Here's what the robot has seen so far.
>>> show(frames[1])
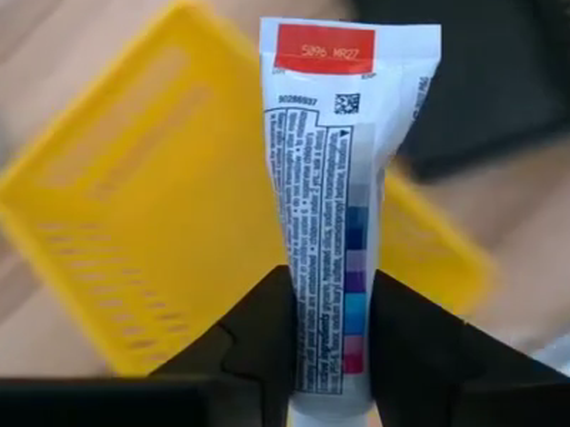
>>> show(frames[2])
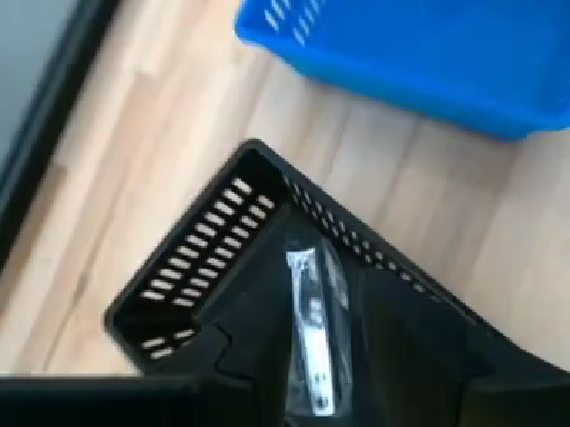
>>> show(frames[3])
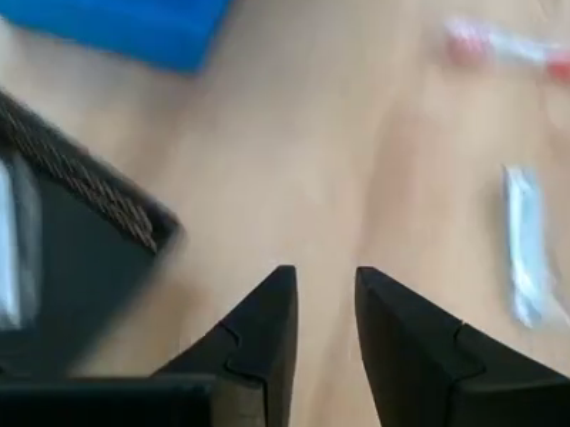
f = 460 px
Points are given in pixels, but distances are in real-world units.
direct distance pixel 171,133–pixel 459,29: 7.6 inches.
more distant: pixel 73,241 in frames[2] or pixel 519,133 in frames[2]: Pixel 73,241 in frames[2].
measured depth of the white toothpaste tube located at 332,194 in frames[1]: 3.2 inches.
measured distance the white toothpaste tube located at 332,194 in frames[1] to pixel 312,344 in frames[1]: 1.1 inches.
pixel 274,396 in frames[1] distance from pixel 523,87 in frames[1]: 7.3 inches.
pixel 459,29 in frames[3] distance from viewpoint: 11.5 inches.
